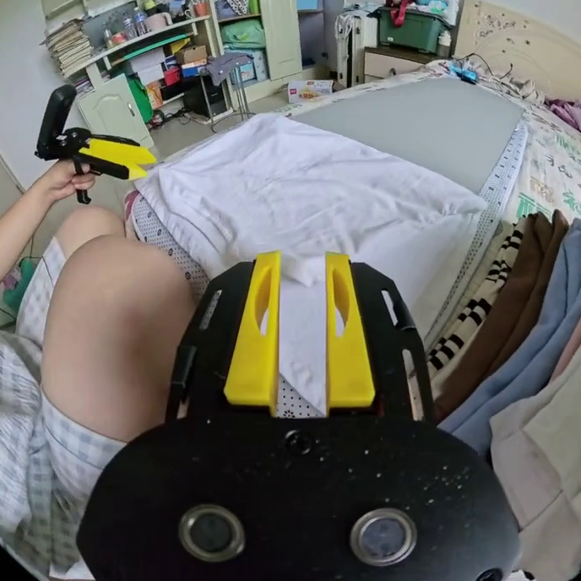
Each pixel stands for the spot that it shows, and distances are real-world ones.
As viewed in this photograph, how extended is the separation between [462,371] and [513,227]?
344 mm

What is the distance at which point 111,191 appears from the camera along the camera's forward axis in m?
1.796

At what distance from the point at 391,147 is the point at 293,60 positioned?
311.5 centimetres

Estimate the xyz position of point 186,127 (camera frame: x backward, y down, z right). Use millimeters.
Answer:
(-2215, -1854, -1249)

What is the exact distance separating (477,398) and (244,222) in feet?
1.348

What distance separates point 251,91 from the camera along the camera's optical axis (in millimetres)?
2258

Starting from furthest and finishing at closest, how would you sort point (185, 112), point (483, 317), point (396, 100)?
point (185, 112)
point (396, 100)
point (483, 317)

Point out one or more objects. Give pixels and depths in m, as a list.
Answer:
- white short sleeve (294, 195): 0.405 m

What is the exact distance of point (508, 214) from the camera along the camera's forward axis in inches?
14.29

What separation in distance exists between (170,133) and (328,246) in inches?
116.82

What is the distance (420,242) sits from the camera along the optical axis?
32.4 centimetres

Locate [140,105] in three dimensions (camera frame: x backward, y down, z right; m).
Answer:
(-1.801, -1.945, -1.683)

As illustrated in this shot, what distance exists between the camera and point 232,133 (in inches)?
21.32

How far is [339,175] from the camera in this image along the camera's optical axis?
419mm

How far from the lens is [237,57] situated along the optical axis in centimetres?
138.8

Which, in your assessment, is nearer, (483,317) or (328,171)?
(483,317)

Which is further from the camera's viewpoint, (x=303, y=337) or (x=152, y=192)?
(x=152, y=192)

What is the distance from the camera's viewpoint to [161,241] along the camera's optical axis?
1.365ft
